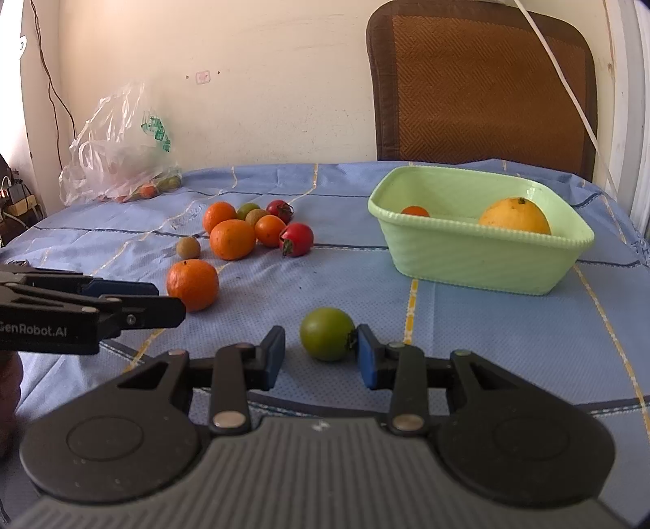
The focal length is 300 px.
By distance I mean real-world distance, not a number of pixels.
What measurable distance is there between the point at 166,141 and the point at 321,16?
397 mm

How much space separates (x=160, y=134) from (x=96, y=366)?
0.540 meters

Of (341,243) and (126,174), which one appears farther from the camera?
(126,174)

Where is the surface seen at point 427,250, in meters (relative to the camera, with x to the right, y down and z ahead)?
(0.071, -0.008, 0.190)

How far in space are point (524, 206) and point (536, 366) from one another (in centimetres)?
10.9

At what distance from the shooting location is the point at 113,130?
489 millimetres

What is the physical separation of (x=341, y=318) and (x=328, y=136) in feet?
1.343

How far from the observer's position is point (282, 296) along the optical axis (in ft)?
0.687

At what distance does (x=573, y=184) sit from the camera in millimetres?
339

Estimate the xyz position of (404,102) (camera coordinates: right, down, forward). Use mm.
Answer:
(126, -235, 391)

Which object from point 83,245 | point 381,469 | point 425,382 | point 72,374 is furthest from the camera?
point 83,245

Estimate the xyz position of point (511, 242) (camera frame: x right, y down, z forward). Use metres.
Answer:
(0.117, -0.012, 0.157)

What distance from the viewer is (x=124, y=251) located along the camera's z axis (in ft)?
0.972

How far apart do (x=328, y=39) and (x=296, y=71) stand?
77 mm

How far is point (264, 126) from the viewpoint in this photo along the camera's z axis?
49.3cm

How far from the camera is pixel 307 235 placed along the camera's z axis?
0.829 feet

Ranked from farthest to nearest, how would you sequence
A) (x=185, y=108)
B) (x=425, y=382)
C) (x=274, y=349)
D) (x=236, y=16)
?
(x=185, y=108), (x=236, y=16), (x=274, y=349), (x=425, y=382)

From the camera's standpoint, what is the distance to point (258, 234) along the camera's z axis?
0.877 ft

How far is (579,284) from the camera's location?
0.594 ft

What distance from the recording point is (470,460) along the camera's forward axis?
0.135 ft

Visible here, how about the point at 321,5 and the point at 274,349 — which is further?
the point at 321,5

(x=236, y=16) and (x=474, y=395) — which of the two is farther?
(x=236, y=16)

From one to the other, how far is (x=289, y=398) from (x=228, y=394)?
0.260 ft
